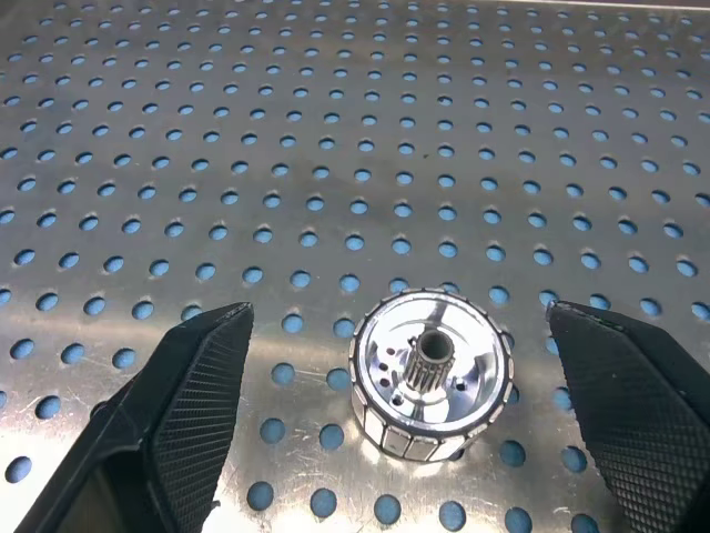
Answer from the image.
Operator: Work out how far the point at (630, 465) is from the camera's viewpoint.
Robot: 7.2 cm.
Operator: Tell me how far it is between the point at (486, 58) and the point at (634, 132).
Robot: 8.0 cm.
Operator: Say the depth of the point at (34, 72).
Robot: 21.5 cm.
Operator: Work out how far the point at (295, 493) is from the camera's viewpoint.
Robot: 11.5 cm.
